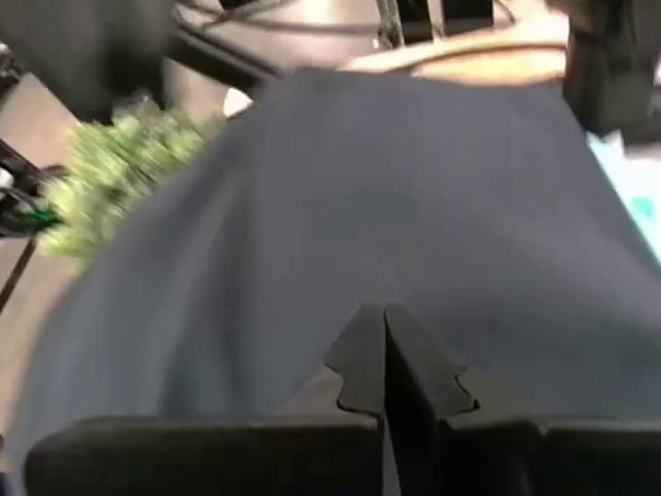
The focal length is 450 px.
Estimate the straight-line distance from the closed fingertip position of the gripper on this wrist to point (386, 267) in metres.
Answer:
0.056

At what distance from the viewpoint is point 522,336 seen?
0.454 ft

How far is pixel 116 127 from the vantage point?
0.925 ft

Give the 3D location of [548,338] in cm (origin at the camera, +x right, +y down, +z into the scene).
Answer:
(6.7, 2.8, 13.7)

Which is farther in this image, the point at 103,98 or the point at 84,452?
the point at 103,98

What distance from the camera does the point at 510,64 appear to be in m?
0.407

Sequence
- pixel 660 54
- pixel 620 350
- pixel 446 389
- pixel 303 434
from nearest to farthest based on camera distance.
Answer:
1. pixel 303 434
2. pixel 446 389
3. pixel 620 350
4. pixel 660 54

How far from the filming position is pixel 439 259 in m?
0.159

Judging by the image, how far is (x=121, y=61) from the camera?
0.288m

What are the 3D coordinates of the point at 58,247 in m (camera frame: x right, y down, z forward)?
(-0.171, 0.000, 0.281)

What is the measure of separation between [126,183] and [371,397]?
0.252 m

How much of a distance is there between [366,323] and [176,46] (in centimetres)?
28.0

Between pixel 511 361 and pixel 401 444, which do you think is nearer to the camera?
pixel 401 444

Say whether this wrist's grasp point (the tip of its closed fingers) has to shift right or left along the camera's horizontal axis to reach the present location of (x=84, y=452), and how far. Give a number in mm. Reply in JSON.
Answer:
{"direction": "left", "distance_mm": 31}

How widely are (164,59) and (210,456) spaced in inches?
12.39

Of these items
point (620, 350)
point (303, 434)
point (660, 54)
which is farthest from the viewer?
point (660, 54)

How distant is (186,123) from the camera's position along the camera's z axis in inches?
11.52

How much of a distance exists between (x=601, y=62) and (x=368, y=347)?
0.298m

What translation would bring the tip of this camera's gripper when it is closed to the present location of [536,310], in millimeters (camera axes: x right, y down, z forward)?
(54, 1, 32)

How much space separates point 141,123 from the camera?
0.285m

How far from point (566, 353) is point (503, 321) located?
2.0cm

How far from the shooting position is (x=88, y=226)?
0.275 metres

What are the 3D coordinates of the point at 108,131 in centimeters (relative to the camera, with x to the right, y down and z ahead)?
(-13.9, -7.3, 28.0)

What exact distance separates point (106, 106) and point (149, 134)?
5.1cm

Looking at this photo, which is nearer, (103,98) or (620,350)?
(620,350)

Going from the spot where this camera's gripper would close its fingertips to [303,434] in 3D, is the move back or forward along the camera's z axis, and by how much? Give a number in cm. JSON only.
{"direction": "back", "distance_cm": 7.5}

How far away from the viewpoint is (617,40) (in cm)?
26.5
